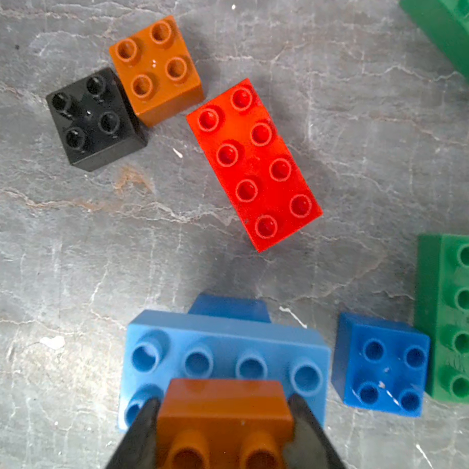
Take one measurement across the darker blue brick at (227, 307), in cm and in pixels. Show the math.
Actual size ≈ 3.3 cm
Edge pixels: (193, 303), (267, 312)
Apparent size = √((267 − 193)² + (312 − 303)²) = 75 px
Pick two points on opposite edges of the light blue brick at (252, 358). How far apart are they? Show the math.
Actual size ≈ 6.3 cm
Edge pixels: (123, 364), (330, 355)
Apparent size = √((330 − 123)² + (364 − 355)²) = 207 px
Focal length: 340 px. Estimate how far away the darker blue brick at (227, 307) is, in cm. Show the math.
Depth = focal length × actual size / apparent size = 340 × 3.3 / 75 = 15.0 cm
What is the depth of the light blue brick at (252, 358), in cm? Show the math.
Depth = focal length × actual size / apparent size = 340 × 6.3 / 207 = 10.3 cm
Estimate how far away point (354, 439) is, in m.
0.159
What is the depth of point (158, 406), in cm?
8.8
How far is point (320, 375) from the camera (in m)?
0.101
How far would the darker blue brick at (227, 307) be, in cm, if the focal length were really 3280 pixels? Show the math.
Depth = focal length × actual size / apparent size = 3280 × 3.3 / 75 = 144.3 cm
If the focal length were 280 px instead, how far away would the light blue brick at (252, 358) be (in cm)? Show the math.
Depth = focal length × actual size / apparent size = 280 × 6.3 / 207 = 8.5 cm
